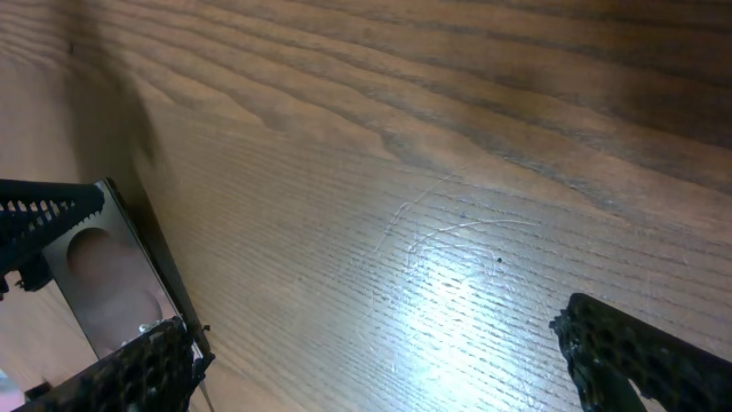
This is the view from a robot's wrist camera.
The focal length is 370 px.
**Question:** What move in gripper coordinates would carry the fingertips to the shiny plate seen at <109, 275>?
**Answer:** Left by 8.0 inches, down by 4.1 inches and forward by 6.7 inches.

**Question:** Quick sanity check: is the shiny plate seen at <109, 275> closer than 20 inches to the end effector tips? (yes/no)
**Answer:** Yes.

